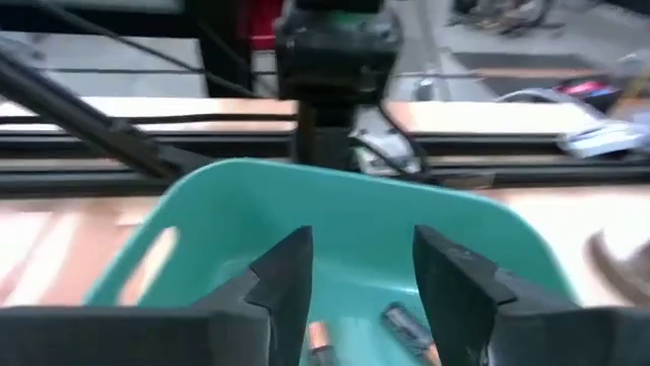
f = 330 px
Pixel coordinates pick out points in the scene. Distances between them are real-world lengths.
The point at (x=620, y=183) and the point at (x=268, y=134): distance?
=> 36.1 cm.
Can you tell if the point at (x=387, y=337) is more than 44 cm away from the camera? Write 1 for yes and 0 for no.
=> 0
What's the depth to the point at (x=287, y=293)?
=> 7.4 cm.
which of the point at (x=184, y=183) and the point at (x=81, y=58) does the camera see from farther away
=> The point at (x=81, y=58).
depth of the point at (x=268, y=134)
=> 32.2 cm.
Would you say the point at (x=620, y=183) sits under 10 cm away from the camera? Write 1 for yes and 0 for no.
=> 0
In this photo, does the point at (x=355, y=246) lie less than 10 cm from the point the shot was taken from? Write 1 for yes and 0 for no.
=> 0
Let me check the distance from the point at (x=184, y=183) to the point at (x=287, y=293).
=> 13.1 cm.
